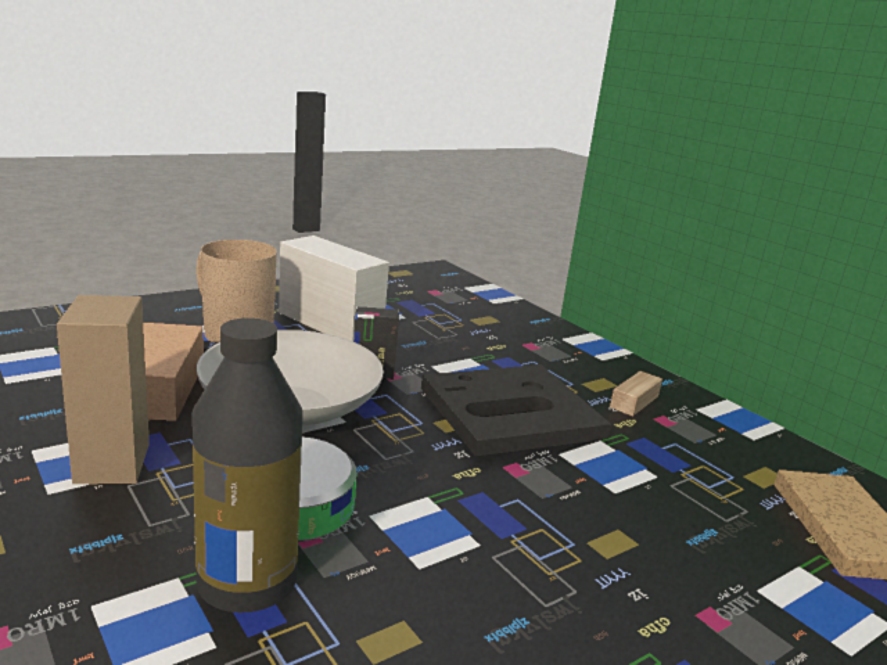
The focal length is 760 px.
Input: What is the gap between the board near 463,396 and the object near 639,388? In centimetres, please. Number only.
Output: 3.7
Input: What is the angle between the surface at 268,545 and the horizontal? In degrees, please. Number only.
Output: 90
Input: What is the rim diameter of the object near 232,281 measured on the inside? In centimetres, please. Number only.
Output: 7.4
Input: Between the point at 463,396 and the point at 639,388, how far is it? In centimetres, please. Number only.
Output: 17.5
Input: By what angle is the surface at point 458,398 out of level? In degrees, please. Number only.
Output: 2
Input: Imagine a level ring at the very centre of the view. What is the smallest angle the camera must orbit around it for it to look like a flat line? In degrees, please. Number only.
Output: 22
